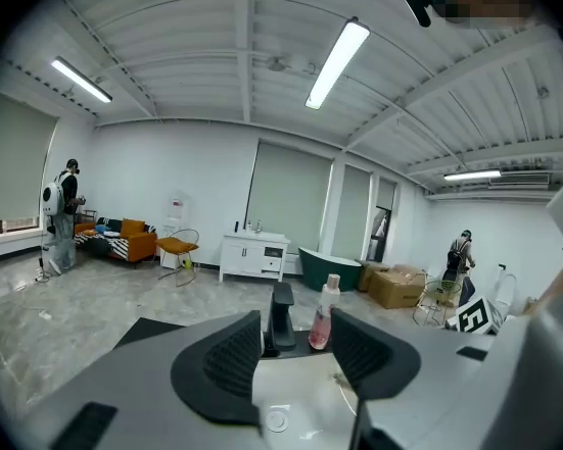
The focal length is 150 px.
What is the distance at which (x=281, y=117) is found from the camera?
2444 millimetres

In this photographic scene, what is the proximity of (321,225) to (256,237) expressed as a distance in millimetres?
1433

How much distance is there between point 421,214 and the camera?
129.71 inches

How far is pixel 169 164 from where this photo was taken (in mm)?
2431

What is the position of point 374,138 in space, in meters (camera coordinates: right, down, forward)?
(1.658, -1.622, 2.360)

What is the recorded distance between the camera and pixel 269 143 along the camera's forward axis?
2.810m

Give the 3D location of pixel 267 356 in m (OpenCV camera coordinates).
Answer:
(-0.040, 0.325, 0.305)

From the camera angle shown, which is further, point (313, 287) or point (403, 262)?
point (403, 262)

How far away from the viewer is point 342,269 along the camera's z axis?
91.35 inches

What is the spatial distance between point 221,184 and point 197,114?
1.357 metres

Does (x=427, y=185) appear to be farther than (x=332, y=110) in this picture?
Yes

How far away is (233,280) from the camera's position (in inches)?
91.55

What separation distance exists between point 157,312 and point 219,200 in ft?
6.337

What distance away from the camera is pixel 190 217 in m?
2.529

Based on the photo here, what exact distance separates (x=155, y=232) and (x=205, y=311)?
1.976m

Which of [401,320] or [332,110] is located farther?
[332,110]

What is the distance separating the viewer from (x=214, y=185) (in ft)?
8.499

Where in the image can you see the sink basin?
[302,406]
